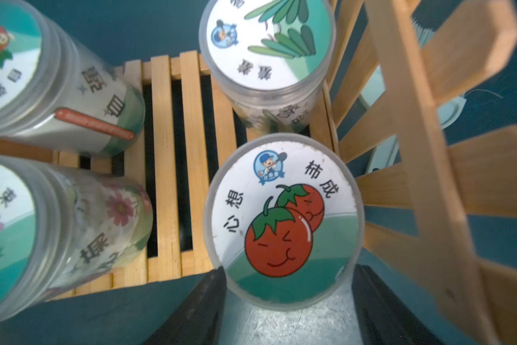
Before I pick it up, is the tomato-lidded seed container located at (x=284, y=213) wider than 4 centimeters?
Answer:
Yes
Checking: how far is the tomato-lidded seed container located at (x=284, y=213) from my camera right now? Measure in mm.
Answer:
106 millimeters
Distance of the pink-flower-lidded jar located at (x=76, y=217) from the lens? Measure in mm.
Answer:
118 millimeters
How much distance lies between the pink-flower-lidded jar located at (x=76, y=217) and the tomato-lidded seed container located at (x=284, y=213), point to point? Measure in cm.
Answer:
12.4 centimeters
